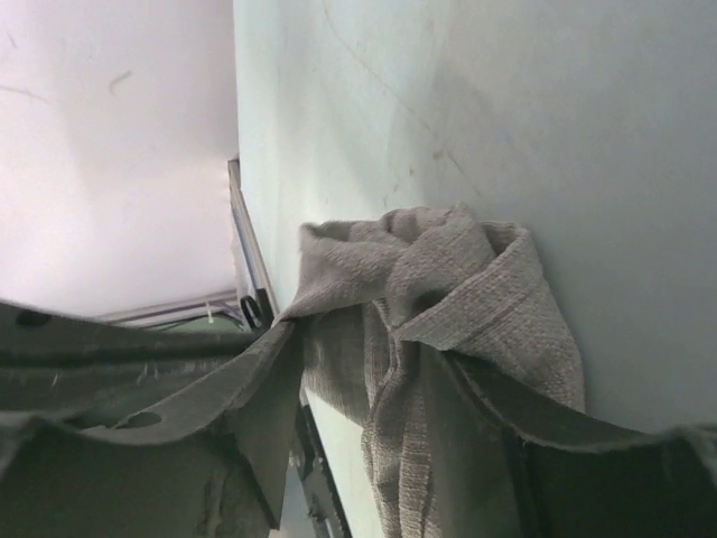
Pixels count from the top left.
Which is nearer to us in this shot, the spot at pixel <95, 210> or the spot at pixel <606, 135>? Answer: the spot at pixel <606, 135>
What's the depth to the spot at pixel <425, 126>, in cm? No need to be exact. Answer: 15 centimetres
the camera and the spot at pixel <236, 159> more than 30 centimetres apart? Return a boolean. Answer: true
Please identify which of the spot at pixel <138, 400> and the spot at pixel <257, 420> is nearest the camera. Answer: the spot at pixel <257, 420>
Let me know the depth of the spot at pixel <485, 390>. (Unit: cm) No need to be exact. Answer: 9 centimetres
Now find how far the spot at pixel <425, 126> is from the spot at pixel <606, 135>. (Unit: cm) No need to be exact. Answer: 7 centimetres
